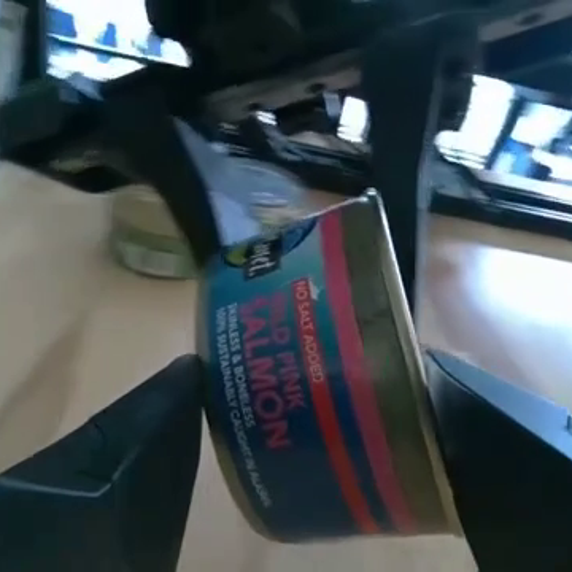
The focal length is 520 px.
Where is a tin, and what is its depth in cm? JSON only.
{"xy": [320, 415], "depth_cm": 9.3}
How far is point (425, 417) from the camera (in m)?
0.09
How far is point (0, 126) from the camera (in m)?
0.16
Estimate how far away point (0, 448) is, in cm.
19.7
